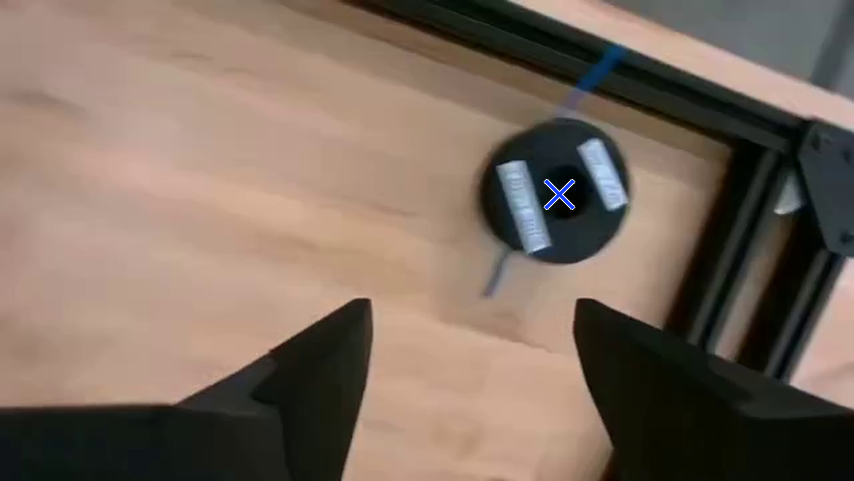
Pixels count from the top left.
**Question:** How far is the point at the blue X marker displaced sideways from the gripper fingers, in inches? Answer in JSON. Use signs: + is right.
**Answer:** {"right_in": 1.9}

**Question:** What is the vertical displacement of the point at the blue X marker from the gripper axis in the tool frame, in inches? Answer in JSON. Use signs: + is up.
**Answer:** {"up_in": 0.2}

